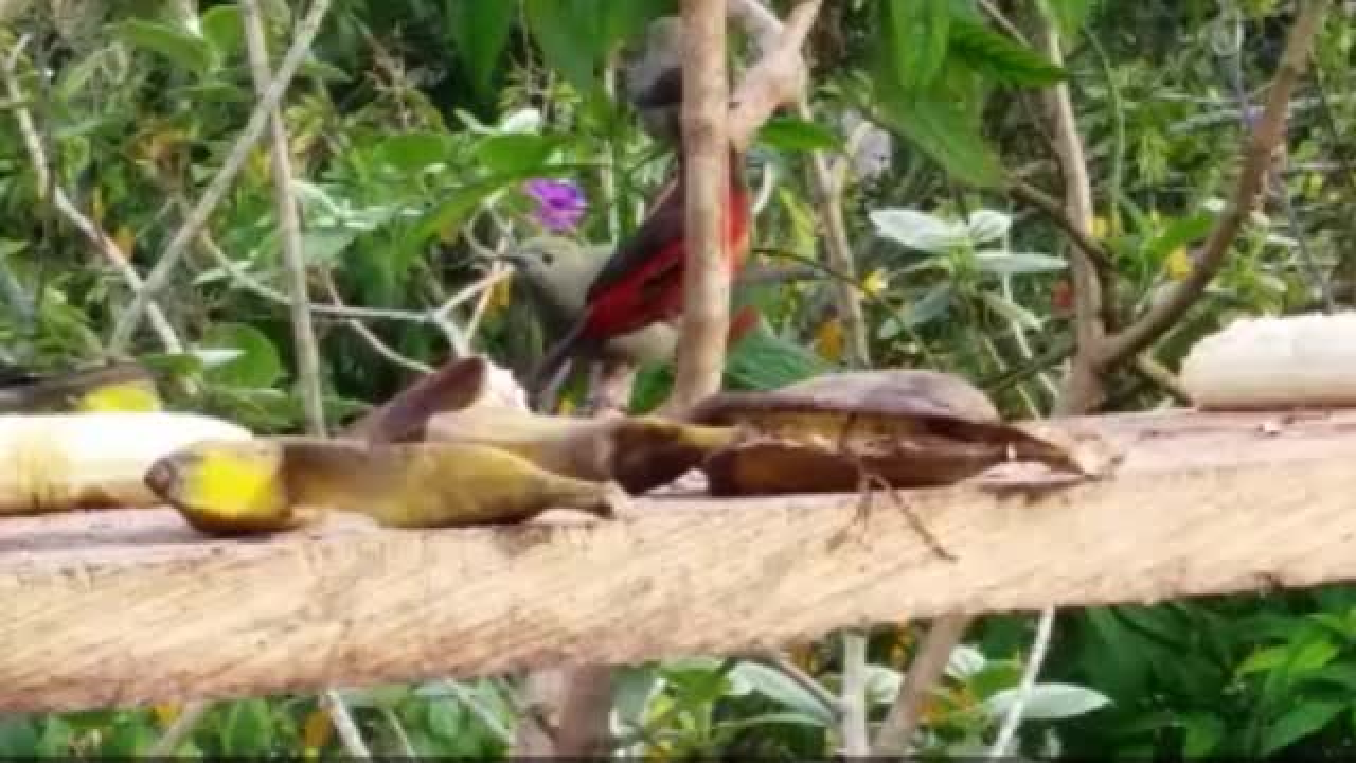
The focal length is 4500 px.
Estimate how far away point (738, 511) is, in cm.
125.9
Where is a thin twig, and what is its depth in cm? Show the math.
Pixel: (837, 251)
Edges: (804, 96), (863, 367)
Span in pixels = √((863 − 804)² + (367 − 96)²) = 277 px
Physical span ≈ 12.3 cm
Distance = focal length × physical span ÷ span in pixels = 4500 × 12.3 ÷ 277 = 199.8 cm
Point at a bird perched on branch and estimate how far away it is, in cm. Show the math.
Pixel: (647, 274)
Edges: (532, 388), (742, 179)
Span in pixels = √((742 − 532)² + (388 − 179)²) = 296 px
Physical span ≈ 13.6 cm
Distance = focal length × physical span ÷ span in pixels = 4500 × 13.6 ÷ 296 = 206.8 cm
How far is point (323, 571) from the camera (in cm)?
121.8
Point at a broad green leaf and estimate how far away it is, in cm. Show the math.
Pixel: (941, 136)
Edges: (878, 94), (1001, 174)
Span in pixels = √((1001 − 878)² + (174 − 94)²) = 147 px
Physical span ≈ 5.4 cm
Distance = focal length × physical span ÷ span in pixels = 4500 × 5.4 ÷ 147 = 165.3 cm
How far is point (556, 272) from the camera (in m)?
2.188
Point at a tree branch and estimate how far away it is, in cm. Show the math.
Pixel: (920, 683)
Edges: (882, 753), (956, 615)
Span in pixels = √((956 − 882)² + (753 − 615)²) = 157 px
Physical span ≈ 6.5 cm
Distance = focal length × physical span ÷ span in pixels = 4500 × 6.5 ÷ 157 = 186.3 cm
